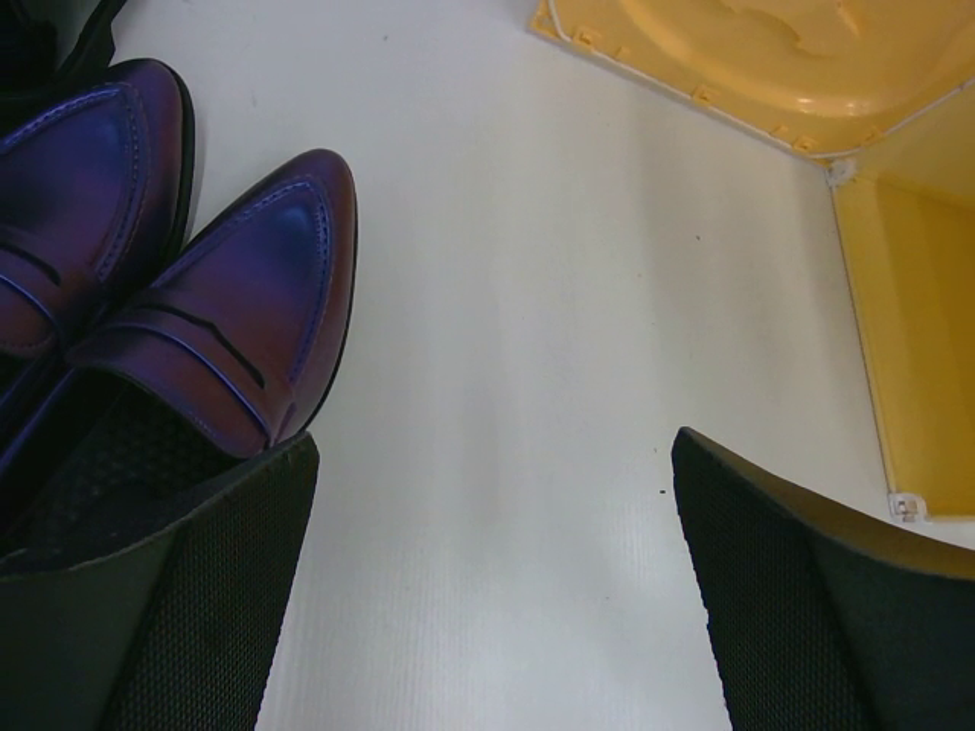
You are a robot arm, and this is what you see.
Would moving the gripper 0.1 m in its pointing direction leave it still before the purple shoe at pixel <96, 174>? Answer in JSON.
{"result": true}

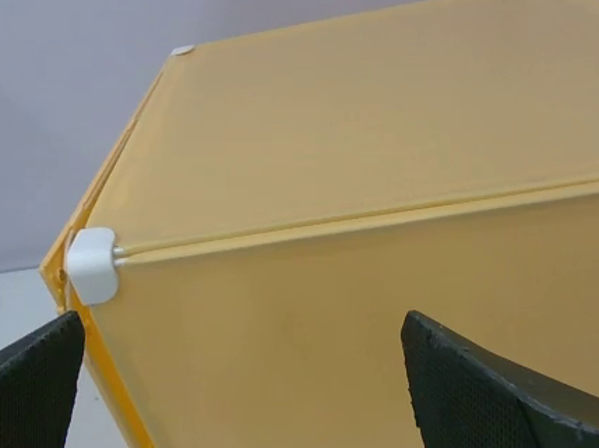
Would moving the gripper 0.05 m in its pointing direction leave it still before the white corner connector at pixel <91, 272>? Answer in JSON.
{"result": true}

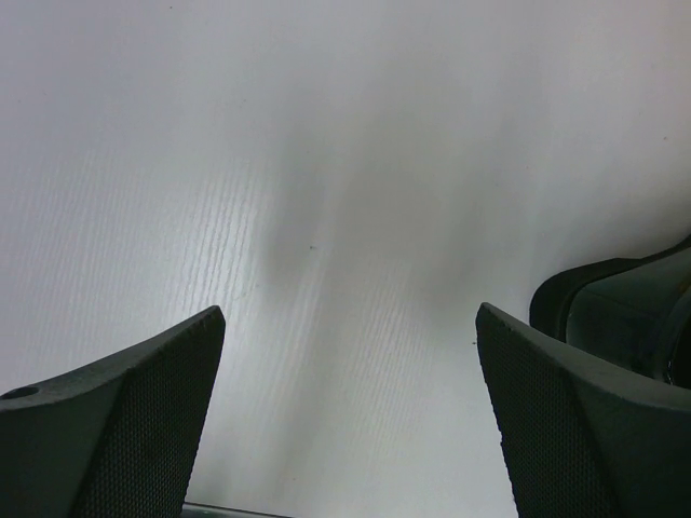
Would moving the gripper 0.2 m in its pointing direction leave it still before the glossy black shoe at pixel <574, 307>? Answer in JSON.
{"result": false}

